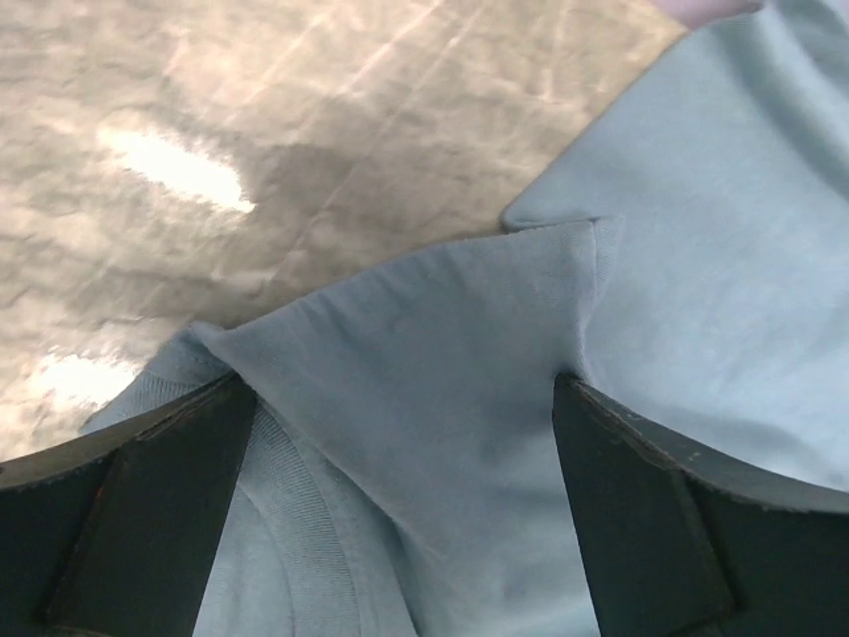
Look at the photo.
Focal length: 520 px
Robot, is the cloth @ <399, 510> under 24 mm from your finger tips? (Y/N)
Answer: N.
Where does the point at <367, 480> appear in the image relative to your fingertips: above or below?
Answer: Below.
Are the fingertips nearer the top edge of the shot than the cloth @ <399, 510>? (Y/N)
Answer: Y.
